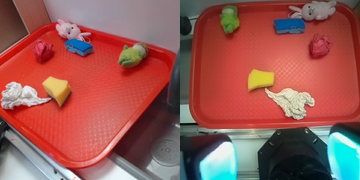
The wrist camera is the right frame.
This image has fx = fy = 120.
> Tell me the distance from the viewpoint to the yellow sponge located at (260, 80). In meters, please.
The yellow sponge located at (260, 80) sits about 0.284 meters away.
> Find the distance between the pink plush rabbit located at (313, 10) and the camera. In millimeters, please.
It's roughly 287 millimeters from the lens.
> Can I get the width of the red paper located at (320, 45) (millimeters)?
Something like 49 millimeters.
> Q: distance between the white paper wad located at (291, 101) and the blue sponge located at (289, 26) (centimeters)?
Just about 18.2 centimeters.
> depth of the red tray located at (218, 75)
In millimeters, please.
The depth is 296 millimeters.
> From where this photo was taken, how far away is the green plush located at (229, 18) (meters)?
Maybe 0.282 meters.
